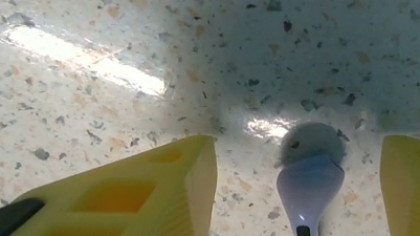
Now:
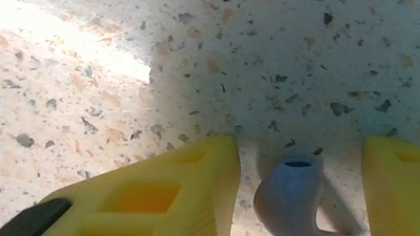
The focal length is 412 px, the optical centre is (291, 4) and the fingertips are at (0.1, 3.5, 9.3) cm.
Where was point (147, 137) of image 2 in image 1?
[144, 144]
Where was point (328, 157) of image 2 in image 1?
[305, 150]
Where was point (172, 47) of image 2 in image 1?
[156, 63]
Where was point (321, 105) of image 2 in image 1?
[292, 103]
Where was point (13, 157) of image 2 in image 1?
[33, 170]
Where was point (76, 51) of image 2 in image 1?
[76, 74]
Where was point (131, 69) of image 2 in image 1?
[124, 85]
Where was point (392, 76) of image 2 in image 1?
[352, 72]
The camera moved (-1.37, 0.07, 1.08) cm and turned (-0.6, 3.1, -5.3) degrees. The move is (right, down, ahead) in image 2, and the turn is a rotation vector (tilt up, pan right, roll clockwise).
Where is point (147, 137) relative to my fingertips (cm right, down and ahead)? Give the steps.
In image 1: (144, 144)
Lens distortion: small
With the camera's turn undone = (144, 144) rotated by (0.6, -3.1, 5.3) degrees = (106, 127)
Parallax in x = 106 - 147 = -41 px
Pixels from centre = 106 - 291 = -185 px
Depth = (focal length * move right - pixels from centre * move ahead) / parallax = (412 * (-1.37) - (-185) * 1.08) / (-41) = (-564.44 - (-199.8)) / (-41) = -364.64 / (-41) = 8.9 cm
Right of the camera = (x - centre x) * depth / focal length = (147 - 291) * 8.9 / 412 = -3.1 cm
Down from the camera = (y - centre y) * depth / focal length = (137 - 4) * 8.9 / 412 = 2.9 cm
Offset = (right, down, depth) - fingertips = (-3.1, 2.9, 8.9) - (0.1, 3.5, 9.3) = (-3.2, -0.6, -0.4) cm
Would closing now pinch that exact spot? maybe
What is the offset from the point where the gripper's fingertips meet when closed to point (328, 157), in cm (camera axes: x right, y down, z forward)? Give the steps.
In image 1: (305, 150)
Lens distortion: small
With the camera's turn undone = (305, 150) rotated by (0.6, -3.1, 5.3) degrees = (269, 145)
Parallax in x = 269 - 328 = -59 px
Pixels from centre = 269 - 291 = -22 px
Depth = (focal length * move right - pixels from centre * move ahead) / parallax = (412 * (-1.37) - (-22) * 1.08) / (-59) = (-564.44 - (-23.76)) / (-59) = -540.68 / (-59) = 9.2 cm
Right of the camera = (x - centre x) * depth / focal length = (328 - 291) * 9.2 / 412 = 0.8 cm
Down from the camera = (y - centre y) * depth / focal length = (157 - 4) * 9.2 / 412 = 3.4 cm
Offset = (right, down, depth) - fingertips = (0.8, 3.4, 9.2) - (0.1, 3.5, 9.3) = (0.7, -0.1, -0.1) cm
Would closing now pinch that exact spot? yes
